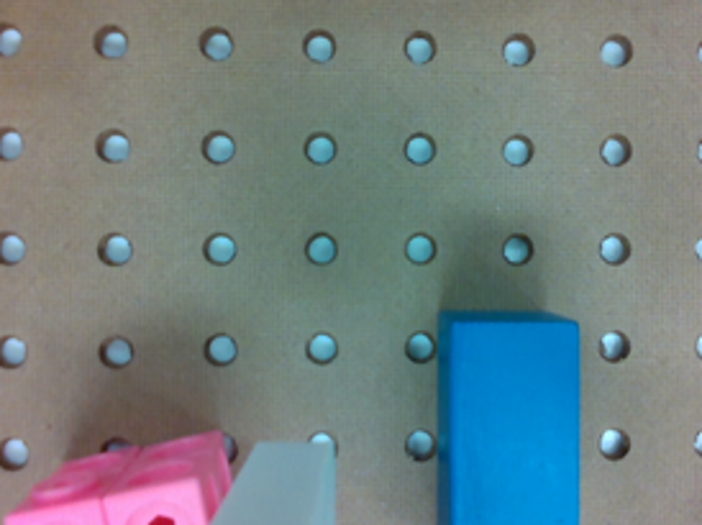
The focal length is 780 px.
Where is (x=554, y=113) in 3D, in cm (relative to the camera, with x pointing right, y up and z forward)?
(5.1, 3.7, 19.7)

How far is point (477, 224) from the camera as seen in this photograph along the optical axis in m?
0.197

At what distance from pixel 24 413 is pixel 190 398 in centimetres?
3.9

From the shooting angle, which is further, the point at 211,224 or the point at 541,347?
the point at 211,224

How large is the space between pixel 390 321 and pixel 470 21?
7.7 cm

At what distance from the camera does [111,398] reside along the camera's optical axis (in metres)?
0.194

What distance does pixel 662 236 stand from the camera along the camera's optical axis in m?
0.199

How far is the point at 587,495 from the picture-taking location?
19.9 cm

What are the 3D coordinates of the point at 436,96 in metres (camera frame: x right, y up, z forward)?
(0.021, 0.042, 0.196)

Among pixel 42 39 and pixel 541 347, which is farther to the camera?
pixel 42 39

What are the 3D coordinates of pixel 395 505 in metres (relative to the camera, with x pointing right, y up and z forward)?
(0.011, -0.061, 0.197)

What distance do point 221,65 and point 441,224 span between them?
6.7 centimetres

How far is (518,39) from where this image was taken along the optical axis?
19.8cm

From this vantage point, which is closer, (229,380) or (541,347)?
(541,347)

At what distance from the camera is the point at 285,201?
0.195 metres

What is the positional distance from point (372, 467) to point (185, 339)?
0.056 m

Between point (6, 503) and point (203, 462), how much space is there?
0.193ft

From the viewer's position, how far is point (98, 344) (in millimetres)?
193

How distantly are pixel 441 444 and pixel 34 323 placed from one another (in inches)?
4.01

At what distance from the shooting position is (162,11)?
0.634 feet

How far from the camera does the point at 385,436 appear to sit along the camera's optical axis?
0.196m
